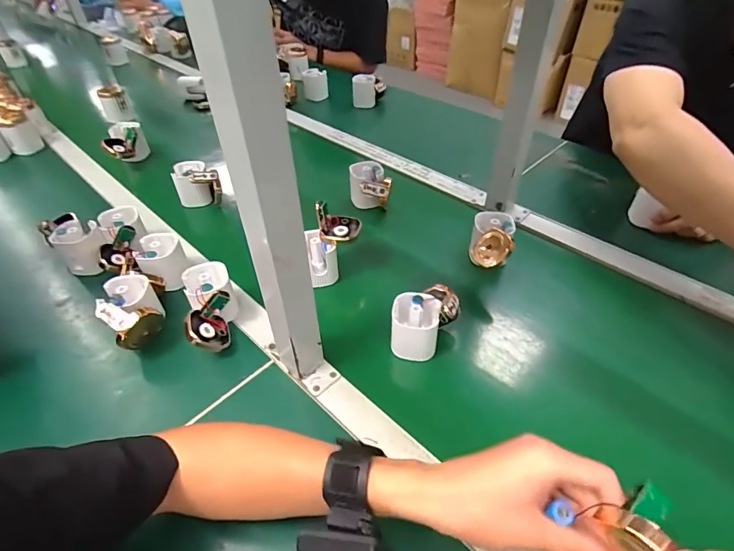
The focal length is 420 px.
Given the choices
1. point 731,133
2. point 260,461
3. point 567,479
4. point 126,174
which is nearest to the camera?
point 567,479

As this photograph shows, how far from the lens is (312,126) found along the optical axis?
1.052 metres

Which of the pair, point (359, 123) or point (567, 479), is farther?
point (359, 123)

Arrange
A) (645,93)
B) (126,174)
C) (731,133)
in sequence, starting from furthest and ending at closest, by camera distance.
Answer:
(126,174), (731,133), (645,93)

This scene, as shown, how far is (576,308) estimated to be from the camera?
557mm

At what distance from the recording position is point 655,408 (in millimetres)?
487

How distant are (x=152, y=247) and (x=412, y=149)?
814 mm

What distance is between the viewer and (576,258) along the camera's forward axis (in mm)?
599

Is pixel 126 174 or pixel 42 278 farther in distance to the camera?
pixel 42 278

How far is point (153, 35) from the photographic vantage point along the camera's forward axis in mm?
1612

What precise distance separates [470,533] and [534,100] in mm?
542

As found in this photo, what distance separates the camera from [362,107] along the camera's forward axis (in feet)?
3.673

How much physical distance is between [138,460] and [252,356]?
20.4 cm

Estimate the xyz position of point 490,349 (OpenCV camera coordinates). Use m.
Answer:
(0.154, 0.092, 0.519)

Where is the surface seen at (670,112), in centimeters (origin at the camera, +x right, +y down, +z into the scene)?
(39.8, -21.3, 54.7)

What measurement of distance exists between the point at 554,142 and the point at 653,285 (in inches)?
18.55

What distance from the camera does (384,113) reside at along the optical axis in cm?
112.9

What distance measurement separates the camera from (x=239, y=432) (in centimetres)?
35.7

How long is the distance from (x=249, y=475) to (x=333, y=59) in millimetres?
1597

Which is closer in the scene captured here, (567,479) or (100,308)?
(567,479)

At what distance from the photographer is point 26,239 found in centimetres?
101.9

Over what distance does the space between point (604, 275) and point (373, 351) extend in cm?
33.9

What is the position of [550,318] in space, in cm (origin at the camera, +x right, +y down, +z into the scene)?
(24.6, 5.8, 56.0)
